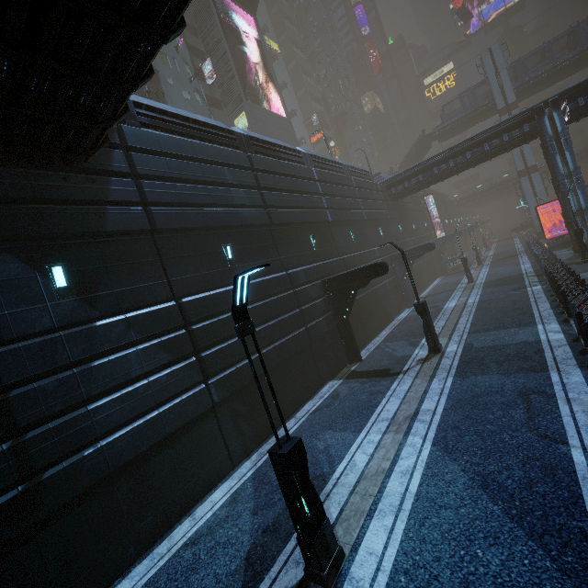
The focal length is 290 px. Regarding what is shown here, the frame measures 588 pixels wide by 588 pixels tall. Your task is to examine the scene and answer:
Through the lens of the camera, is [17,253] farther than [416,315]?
No

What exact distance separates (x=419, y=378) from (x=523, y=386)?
136 inches

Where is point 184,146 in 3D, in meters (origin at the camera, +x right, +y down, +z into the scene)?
(-4.19, -5.62, 11.21)

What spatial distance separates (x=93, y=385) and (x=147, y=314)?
2252 mm

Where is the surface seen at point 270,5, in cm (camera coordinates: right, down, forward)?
(-495, -6083, 6209)

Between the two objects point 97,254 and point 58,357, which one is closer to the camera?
point 58,357

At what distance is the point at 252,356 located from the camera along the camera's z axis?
37.3 feet

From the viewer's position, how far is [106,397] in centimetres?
743

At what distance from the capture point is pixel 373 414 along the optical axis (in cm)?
1028

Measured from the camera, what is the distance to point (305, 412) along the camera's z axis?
485 inches

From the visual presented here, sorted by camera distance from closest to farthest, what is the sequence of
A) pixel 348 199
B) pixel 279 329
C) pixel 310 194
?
pixel 279 329 < pixel 310 194 < pixel 348 199

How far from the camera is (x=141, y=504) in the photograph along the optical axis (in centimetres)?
758

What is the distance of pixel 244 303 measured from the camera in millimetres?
5281

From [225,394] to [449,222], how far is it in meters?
60.5

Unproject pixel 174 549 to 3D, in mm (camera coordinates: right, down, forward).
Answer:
(-2934, 6262, 7195)

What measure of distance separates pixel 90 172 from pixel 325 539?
10.7 metres

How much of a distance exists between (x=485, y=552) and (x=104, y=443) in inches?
319

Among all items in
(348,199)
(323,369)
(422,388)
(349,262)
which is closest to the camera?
(422,388)

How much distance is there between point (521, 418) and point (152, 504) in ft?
32.6

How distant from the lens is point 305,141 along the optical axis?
62375 millimetres

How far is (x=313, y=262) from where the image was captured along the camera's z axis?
55.8ft

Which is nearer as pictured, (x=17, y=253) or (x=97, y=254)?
(x=17, y=253)

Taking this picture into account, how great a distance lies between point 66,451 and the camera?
6559mm
